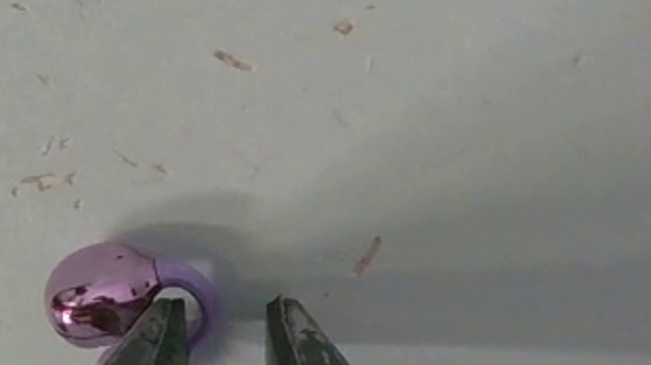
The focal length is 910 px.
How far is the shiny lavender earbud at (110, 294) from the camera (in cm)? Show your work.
Real span: about 3.0 cm
Opposite edges: (45, 294), (217, 294)
Apparent span = 217 - 45 = 172 px
Distance from the camera = focal length * real span / apparent span = 910 * 3.0 / 172 = 15.9 cm
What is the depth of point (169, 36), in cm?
13.7
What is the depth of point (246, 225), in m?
0.146
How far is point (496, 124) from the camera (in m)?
0.131
